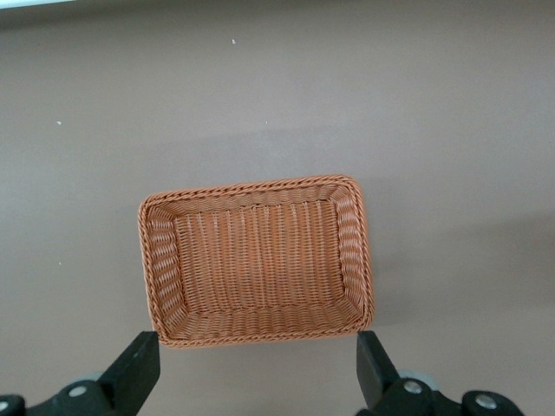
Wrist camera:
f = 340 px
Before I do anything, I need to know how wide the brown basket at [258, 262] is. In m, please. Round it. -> 0.23
